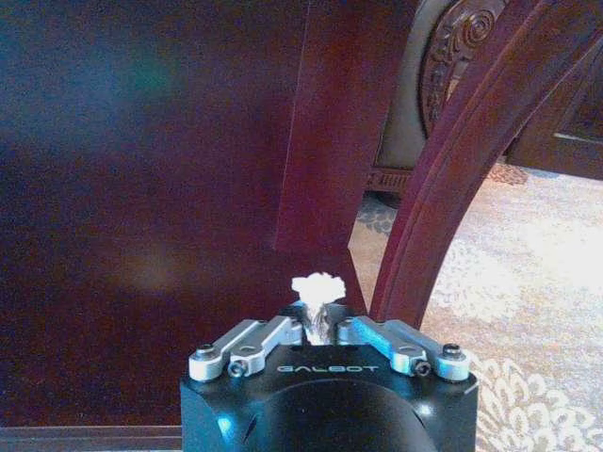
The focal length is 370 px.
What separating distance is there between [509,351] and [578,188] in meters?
1.19

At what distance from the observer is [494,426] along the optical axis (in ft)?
2.27

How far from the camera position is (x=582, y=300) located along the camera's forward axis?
1.02 metres

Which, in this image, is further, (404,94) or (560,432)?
(404,94)

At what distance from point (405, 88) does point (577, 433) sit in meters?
0.86

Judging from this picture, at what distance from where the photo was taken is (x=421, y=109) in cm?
102.5

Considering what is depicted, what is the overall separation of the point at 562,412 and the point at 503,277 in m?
0.40

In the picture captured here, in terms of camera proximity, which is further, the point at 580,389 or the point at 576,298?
the point at 576,298

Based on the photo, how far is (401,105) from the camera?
3.342 feet

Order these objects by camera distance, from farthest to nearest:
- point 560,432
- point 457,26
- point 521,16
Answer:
1. point 457,26
2. point 560,432
3. point 521,16

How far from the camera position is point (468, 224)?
4.076 ft

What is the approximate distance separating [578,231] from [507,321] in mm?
683

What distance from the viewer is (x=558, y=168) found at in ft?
5.68

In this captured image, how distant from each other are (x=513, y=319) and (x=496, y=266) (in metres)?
0.20

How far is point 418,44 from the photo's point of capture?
926 millimetres

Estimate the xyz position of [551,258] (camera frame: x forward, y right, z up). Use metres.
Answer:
(1.161, 0.808, -0.096)

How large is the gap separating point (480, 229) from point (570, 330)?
1.350ft

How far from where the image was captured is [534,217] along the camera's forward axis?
135.7 centimetres

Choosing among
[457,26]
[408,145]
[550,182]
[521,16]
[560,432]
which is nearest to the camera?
[521,16]

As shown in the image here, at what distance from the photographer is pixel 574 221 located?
138.1 centimetres

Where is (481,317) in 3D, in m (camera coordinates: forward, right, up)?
(0.912, 0.459, -0.223)

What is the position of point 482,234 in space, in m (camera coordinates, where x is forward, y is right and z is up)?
(1.209, 0.611, -0.021)

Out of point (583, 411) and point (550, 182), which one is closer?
point (583, 411)
